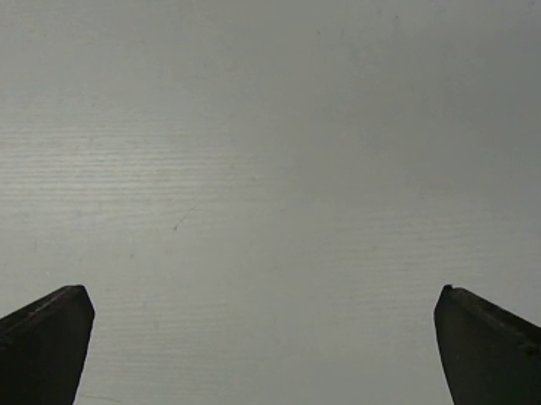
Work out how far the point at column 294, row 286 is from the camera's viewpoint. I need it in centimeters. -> 38.6 centimeters or so.
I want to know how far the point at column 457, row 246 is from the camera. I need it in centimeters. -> The point at column 457, row 246 sits about 38.4 centimeters away.
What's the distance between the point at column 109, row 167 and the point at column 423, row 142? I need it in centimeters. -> It comes to 21.9 centimeters.
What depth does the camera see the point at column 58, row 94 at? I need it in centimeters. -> 42.2 centimeters.
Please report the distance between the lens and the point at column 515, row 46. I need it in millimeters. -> 406 millimeters or so.
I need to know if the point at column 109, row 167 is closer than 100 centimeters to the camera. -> yes
